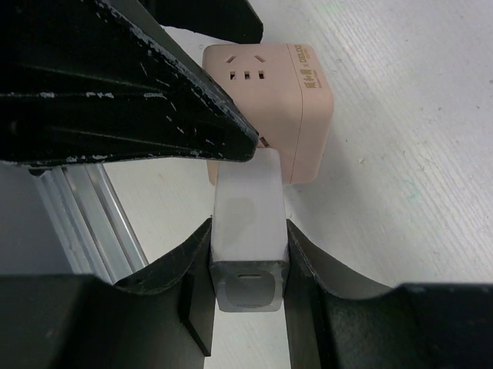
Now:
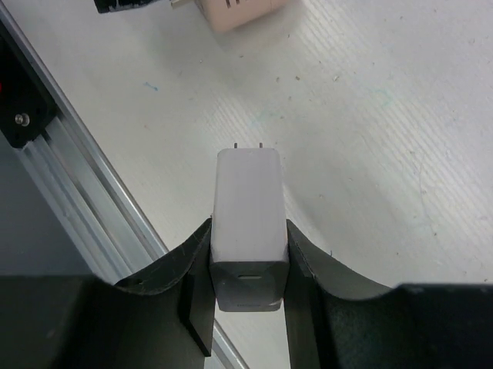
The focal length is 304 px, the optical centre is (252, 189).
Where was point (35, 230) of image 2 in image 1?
[41, 256]
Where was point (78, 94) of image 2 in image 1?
hidden
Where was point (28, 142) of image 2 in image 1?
[46, 171]
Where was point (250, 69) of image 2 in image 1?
hidden
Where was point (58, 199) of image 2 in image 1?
[66, 231]
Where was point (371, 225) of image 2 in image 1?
hidden
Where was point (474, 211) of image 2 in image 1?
out of view
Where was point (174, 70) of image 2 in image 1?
hidden
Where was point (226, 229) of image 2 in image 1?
moved
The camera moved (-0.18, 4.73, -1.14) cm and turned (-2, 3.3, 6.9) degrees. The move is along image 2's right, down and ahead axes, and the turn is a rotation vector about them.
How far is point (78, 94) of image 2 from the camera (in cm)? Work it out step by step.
In image 1: hidden, so can't triangulate
Estimated depth: about 29.6 cm
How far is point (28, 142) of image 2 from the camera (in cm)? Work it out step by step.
In image 1: (46, 171)
Lens distortion: small
With the camera's turn undone = (46, 171) rotated by (2, -3.3, -6.9) degrees = (18, 186)
Parallax in y = 186 - 142 = 44 px
Pixels from centre = 186 - 189 = -3 px
Depth = (focal length * move down - pixels from centre * move ahead) / parallax = (304 * 4.73 - (-3) * (-1.14)) / 44 = (1437.92 - 3.42) / 44 = 1434.5 / 44 = 32.6 cm
